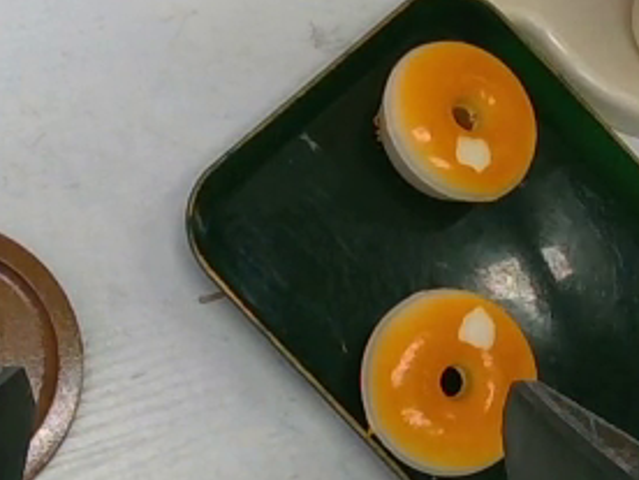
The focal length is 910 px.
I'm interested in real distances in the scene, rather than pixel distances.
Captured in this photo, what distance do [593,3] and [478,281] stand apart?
0.155 metres

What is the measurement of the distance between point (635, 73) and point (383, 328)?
0.194m

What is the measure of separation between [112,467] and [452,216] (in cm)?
17.6

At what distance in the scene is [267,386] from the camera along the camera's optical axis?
0.355 m

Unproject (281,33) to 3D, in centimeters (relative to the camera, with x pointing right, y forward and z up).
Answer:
(-1.7, 40.1, 8.9)

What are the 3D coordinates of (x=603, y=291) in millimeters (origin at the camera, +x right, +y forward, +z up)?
(126, 408, -23)

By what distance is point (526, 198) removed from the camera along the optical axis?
1.347 ft

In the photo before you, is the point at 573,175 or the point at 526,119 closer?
the point at 526,119

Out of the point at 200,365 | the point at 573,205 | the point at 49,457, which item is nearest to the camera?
the point at 49,457

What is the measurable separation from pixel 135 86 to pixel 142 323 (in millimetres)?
98

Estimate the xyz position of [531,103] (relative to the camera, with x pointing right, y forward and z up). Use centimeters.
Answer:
(9.7, 42.4, 6.2)

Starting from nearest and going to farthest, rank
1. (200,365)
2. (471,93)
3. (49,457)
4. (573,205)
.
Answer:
(49,457) < (200,365) < (471,93) < (573,205)

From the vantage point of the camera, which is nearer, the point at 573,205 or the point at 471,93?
the point at 471,93

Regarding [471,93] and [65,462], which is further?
[471,93]

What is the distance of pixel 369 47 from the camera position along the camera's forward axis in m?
0.391

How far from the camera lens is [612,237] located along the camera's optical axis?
1.370ft

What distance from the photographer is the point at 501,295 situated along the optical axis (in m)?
0.393

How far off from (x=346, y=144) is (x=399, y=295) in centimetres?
6.8

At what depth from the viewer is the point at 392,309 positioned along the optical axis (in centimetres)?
37.6

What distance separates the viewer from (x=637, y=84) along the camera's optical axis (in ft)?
1.435

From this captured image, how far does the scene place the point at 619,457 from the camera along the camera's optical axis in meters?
0.105

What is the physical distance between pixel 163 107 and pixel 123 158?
28 mm

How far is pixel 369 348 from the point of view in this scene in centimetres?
34.3
